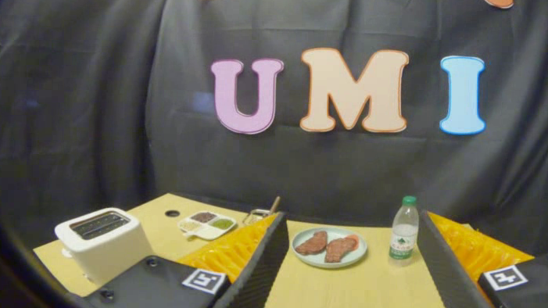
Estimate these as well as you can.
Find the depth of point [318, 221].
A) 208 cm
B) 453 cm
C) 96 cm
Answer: C)
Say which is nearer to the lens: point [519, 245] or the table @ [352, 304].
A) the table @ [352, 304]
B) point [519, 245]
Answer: A)
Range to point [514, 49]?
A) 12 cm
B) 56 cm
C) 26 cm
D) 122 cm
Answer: B)
